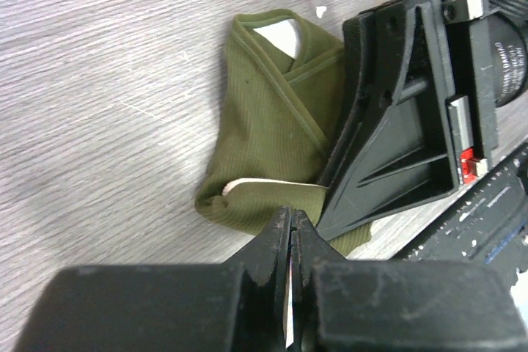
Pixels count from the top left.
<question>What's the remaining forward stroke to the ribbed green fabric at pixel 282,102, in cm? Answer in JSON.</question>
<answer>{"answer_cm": 7.4}</answer>
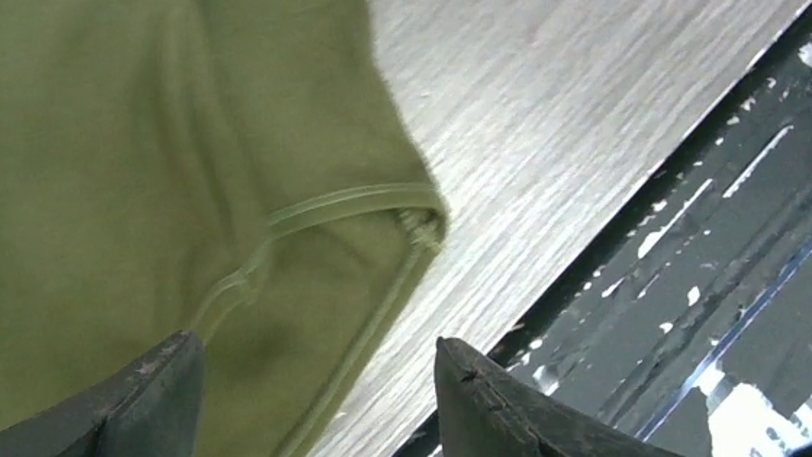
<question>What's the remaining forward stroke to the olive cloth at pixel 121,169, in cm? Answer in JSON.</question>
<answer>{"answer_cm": 6.2}</answer>
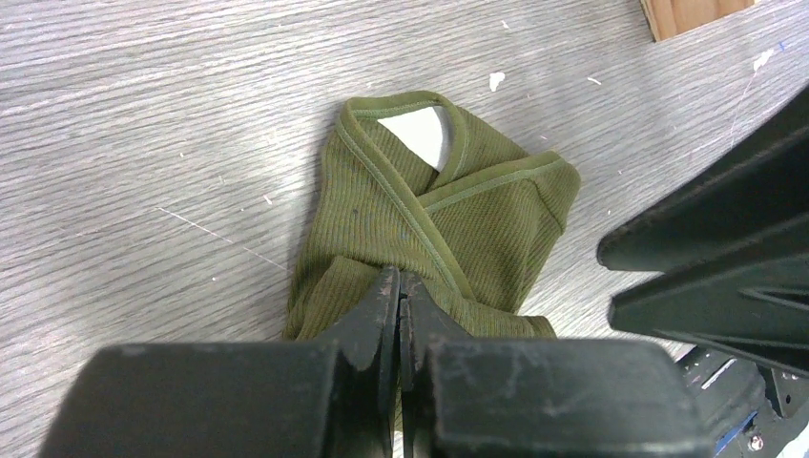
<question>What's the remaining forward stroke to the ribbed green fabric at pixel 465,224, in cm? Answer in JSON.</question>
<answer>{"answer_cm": 3.2}</answer>
